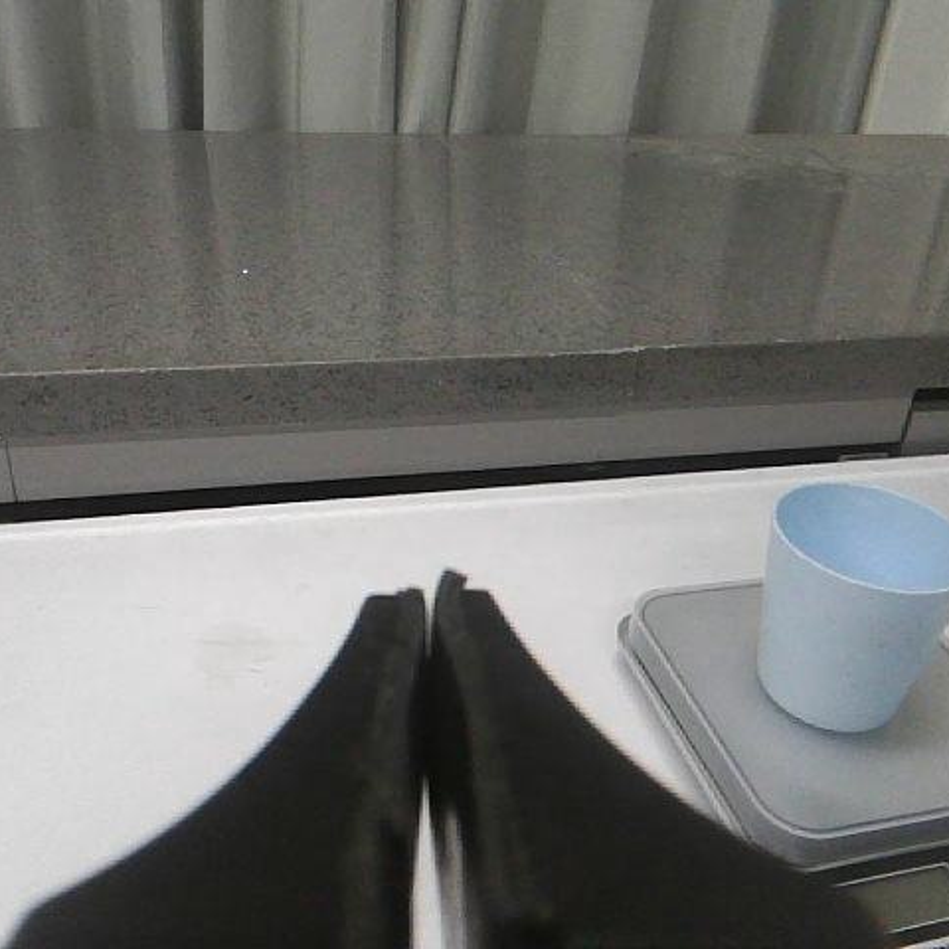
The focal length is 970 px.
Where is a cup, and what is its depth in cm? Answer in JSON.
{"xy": [835, 582], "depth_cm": 36.2}
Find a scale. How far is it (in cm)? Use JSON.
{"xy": [928, 811], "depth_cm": 36.8}
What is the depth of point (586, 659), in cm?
49.0
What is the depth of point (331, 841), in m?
0.067
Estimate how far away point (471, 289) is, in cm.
66.7
